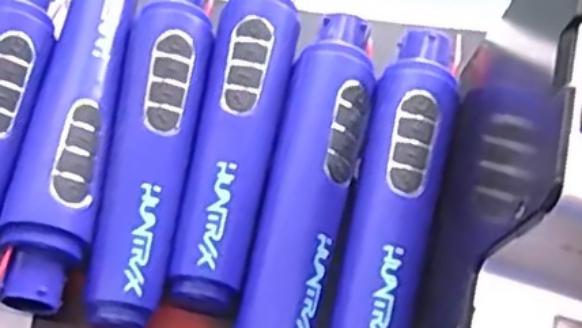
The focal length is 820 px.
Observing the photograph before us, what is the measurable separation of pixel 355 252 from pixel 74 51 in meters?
0.158

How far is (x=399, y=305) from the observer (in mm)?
345

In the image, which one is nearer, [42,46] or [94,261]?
[94,261]

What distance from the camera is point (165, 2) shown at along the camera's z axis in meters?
0.395

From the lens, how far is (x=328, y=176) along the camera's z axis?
14.47 inches

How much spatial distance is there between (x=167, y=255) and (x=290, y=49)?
0.117 m

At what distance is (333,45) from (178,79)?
0.257 ft

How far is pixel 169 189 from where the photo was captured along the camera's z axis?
0.352 metres

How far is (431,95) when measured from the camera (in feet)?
1.258

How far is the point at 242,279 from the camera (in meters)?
0.350

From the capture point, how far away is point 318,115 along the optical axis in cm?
38.0

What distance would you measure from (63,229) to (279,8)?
15.0cm

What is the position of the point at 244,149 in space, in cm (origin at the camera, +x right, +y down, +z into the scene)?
(-2.1, -0.7, 36.6)

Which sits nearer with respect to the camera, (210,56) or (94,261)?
(94,261)

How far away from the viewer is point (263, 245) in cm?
35.5

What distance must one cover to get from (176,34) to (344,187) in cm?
10.4

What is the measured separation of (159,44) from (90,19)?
0.122ft

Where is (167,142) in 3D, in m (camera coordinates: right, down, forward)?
(-0.054, -0.010, 0.359)

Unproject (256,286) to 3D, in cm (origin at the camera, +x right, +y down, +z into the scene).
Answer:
(-1.5, 5.2, 34.8)

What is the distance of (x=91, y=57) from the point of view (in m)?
0.374
